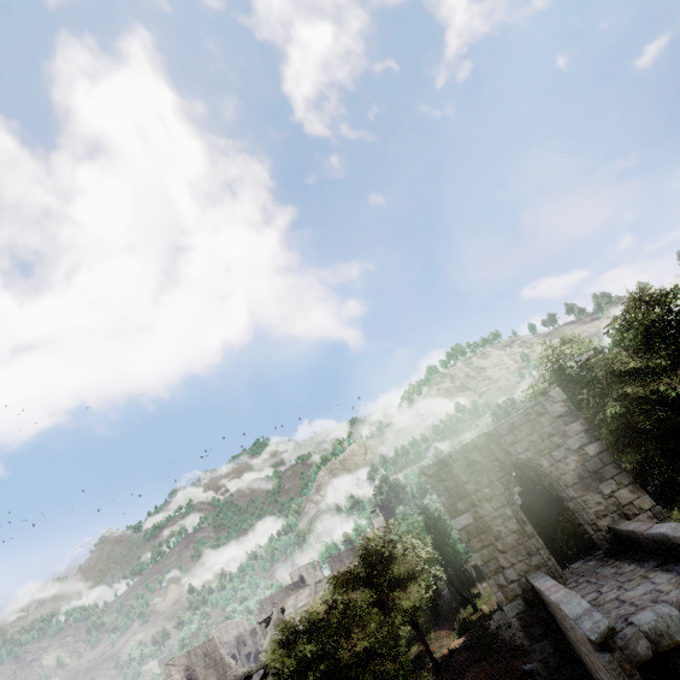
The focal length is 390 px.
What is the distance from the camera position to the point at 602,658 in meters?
7.01

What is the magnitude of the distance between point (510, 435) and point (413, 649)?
91.1 feet

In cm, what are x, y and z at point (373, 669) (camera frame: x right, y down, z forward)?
(104, 1020, 1137)

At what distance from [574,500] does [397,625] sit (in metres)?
7.81

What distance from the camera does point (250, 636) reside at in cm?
6640

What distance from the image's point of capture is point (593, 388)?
1365 centimetres

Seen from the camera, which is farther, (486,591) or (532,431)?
(486,591)

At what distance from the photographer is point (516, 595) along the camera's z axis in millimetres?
12373

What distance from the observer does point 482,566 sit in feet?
42.5

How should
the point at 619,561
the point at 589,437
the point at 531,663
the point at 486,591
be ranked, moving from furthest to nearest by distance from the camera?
the point at 486,591, the point at 531,663, the point at 589,437, the point at 619,561

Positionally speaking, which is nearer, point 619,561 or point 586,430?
point 619,561

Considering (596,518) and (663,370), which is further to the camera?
(663,370)

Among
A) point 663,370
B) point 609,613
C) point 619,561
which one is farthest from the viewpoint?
point 663,370

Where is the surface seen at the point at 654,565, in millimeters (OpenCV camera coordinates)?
(8244, 5954, 9915)

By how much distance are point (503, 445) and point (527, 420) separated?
1.33 m

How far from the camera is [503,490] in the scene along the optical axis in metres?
13.7

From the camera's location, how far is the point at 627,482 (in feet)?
42.2

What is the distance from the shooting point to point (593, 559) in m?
13.0

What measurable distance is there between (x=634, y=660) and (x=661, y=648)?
25.4 inches

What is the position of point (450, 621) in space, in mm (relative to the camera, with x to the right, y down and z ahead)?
(9513, 24341, 32017)

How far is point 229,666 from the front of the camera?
146 ft

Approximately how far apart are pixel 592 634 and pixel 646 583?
343 cm

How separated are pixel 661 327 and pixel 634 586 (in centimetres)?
1040
